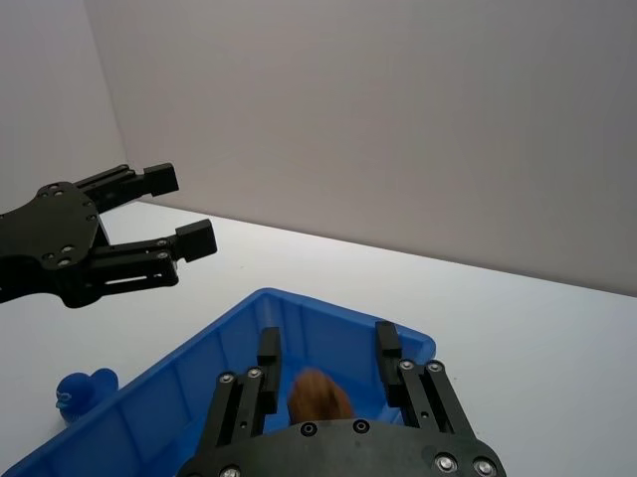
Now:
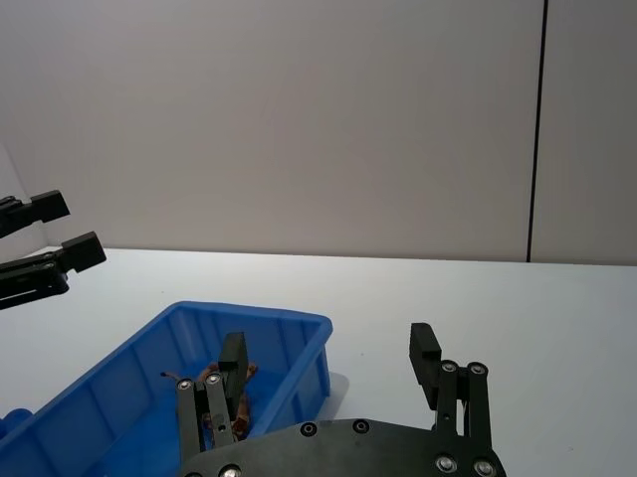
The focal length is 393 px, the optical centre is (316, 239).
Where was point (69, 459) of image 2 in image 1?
[149, 436]
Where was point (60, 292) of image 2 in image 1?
[170, 284]
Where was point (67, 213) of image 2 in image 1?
[176, 188]
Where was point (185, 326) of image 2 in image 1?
[270, 315]
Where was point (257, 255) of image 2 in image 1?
[339, 243]
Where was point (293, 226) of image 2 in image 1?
[382, 218]
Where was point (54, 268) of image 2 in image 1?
[168, 258]
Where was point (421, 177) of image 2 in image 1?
[544, 185]
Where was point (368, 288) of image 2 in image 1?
[462, 301]
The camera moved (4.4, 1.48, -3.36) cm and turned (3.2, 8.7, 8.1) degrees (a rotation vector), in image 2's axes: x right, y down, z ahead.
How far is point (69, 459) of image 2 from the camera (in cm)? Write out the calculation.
Match in image 1: (149, 436)
Lens distortion: small
With the camera's turn undone = (149, 436) rotated by (-3.2, -8.7, -8.1) degrees = (102, 510)
Shift in y = 510 - 459 = 51 px
Pixels from centre = 510 - 239 = 271 px
Depth = (focal length · move down - pixels from centre · move ahead) / shift = (393 · 1.48 - 271 · (-3.36)) / 51 = (581.64 - (-910.56)) / 51 = 1492.2 / 51 = 29.3 cm
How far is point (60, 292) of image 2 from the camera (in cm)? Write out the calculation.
Match in image 1: (170, 284)
Lens distortion: small
With the camera's turn undone = (170, 284) rotated by (-3.2, -8.7, -8.1) degrees = (106, 337)
Shift in x = 106 - 60 = 46 px
Pixels from centre = 106 - 316 = -210 px
Depth = (focal length · move right - pixels from centre · move ahead) / shift = (393 · 4.4 - (-210) · (-3.36)) / 46 = (1729.2 - 705.6) / 46 = 1023.6 / 46 = 22.3 cm
